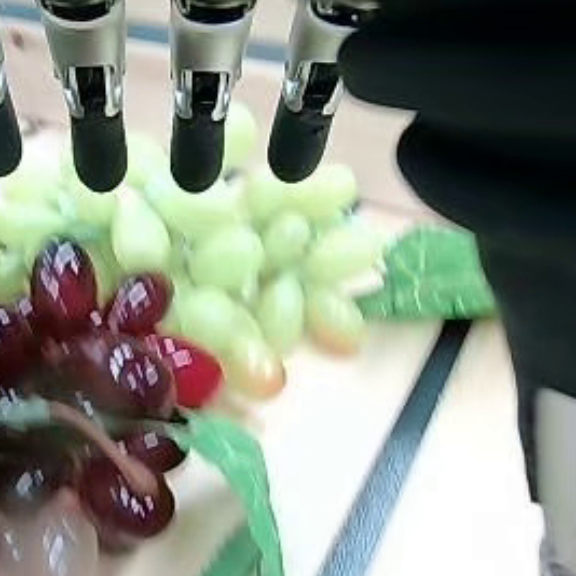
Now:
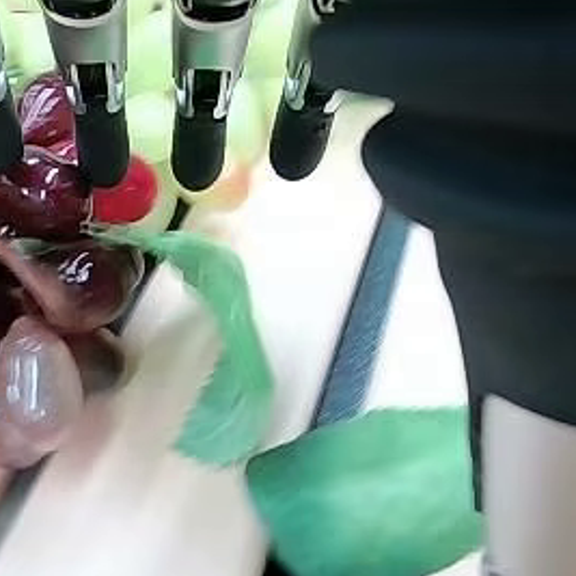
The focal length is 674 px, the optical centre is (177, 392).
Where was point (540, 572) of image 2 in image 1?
on the gripper
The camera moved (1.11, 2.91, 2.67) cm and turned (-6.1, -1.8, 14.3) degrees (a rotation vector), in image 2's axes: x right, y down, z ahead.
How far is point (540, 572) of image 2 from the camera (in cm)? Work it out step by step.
Match in image 1: it moves with the camera, so can't triangulate
Depth by eye ~ 7.1 cm
